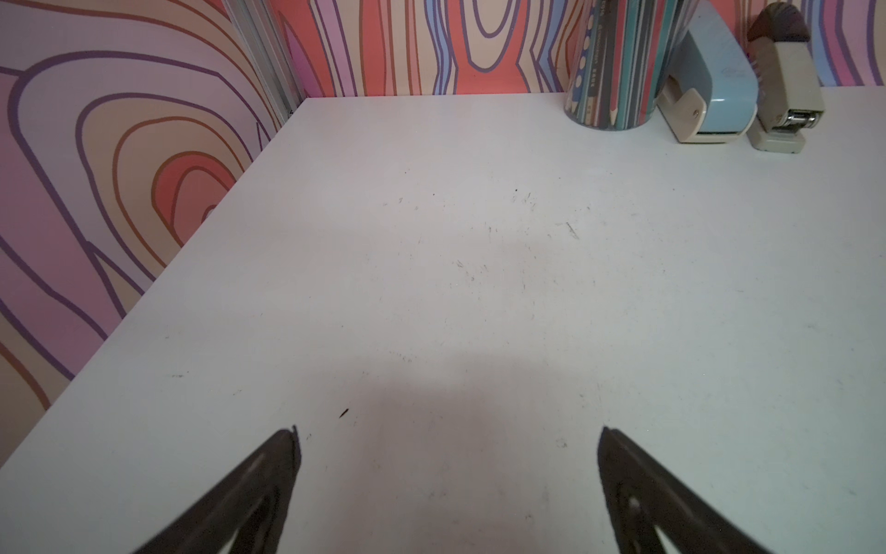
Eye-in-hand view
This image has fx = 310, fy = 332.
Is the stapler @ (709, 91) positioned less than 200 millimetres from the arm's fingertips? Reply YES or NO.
NO.
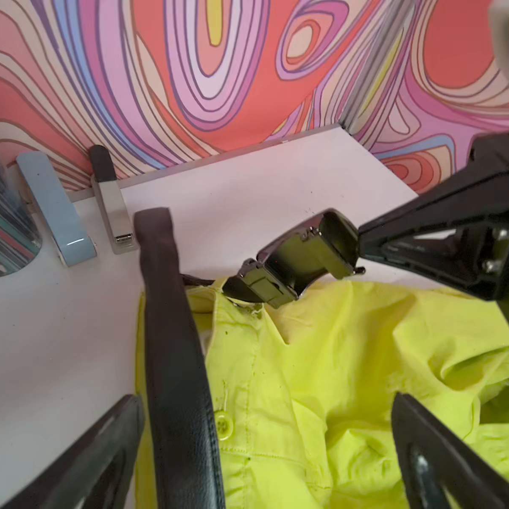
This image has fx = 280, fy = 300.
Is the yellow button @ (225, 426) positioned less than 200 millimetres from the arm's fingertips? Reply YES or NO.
YES.
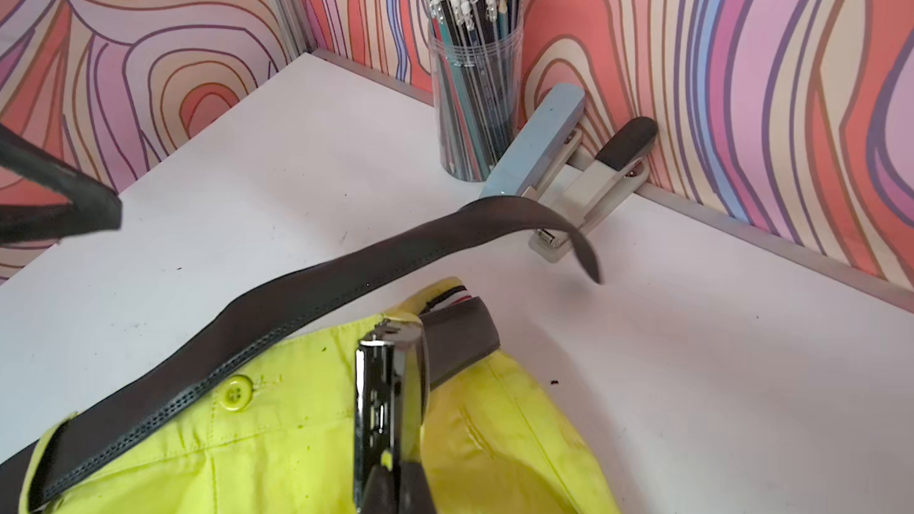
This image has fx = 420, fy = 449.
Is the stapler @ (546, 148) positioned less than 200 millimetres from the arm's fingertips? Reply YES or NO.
NO.
